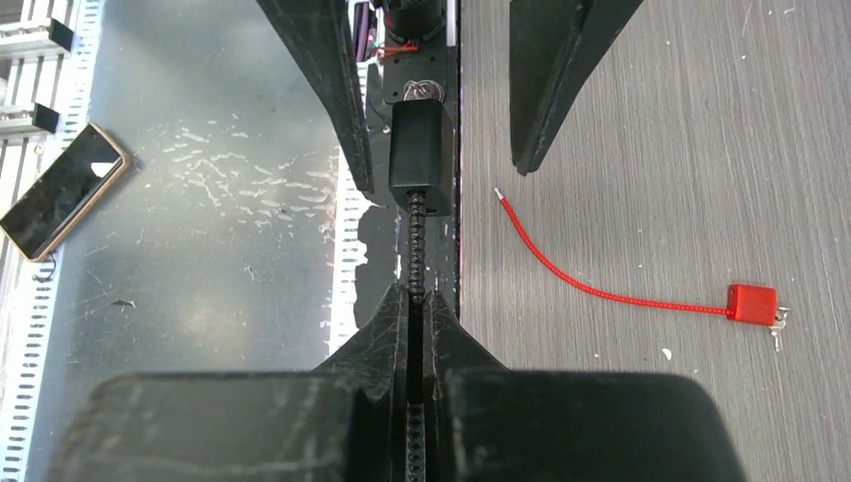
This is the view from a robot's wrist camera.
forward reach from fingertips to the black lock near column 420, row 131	0.031 m.
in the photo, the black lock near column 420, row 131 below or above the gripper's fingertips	Above.
